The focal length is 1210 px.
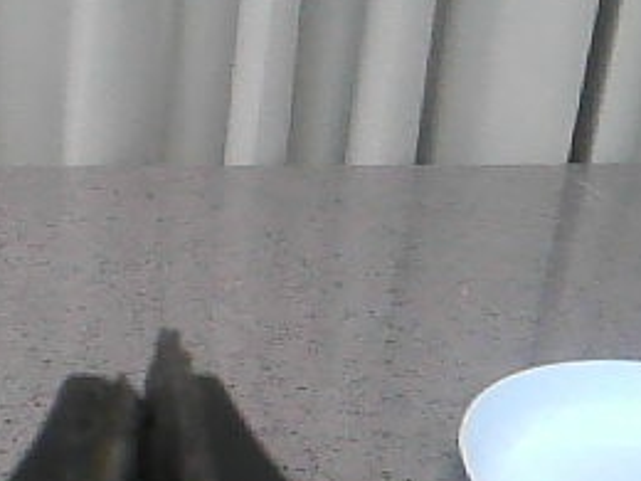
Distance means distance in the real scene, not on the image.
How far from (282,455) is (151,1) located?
1.242 ft

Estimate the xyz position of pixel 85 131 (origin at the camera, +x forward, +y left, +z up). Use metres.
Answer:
(0.761, 0.150, 0.069)

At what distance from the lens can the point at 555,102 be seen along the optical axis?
86.5cm

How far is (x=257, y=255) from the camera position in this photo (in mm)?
657

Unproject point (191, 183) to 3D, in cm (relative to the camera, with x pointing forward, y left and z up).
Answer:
(76.0, 8.1, 3.6)

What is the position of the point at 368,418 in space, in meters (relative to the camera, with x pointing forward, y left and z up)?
(0.504, -0.019, -0.072)

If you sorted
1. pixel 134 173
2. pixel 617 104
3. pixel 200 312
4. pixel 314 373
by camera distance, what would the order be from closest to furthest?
pixel 314 373 < pixel 200 312 < pixel 134 173 < pixel 617 104

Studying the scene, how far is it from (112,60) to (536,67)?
294 mm

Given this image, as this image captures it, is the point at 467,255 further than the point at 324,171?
No

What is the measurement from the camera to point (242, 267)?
640 mm

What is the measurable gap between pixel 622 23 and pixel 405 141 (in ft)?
0.55

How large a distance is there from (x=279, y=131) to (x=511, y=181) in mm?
157

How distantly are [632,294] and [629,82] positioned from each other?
0.881 ft

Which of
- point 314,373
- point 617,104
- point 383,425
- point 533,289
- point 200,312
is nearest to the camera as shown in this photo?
point 383,425

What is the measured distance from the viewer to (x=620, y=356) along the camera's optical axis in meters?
0.59

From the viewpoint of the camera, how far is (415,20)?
0.81 metres

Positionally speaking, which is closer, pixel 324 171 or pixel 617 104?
pixel 324 171

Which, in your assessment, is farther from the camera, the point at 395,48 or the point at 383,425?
the point at 395,48

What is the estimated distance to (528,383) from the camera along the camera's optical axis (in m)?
0.51

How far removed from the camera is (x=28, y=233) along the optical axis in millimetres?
650

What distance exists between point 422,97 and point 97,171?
0.23 metres

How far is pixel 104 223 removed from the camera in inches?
26.73

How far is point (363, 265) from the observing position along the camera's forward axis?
0.66 m
